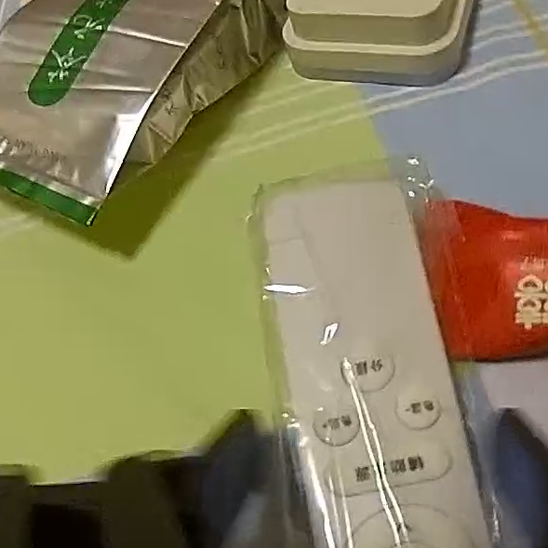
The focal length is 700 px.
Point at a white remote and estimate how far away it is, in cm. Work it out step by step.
Position in the image: (386, 471)
Endpoints: (288, 419), (453, 385)
Span in pixels = √((453 - 288)² + (419 - 385)²) = 168 px
Actual span ≈ 3.7 cm
Depth = focal length × actual span / span in pixels = 700 × 3.7 / 168 = 15.4 cm
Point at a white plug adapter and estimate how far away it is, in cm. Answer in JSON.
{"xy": [376, 9], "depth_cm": 21.8}
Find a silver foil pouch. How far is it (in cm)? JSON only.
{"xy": [97, 76], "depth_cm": 20.7}
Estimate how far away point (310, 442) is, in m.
0.14
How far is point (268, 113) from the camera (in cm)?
23.6
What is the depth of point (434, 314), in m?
0.16
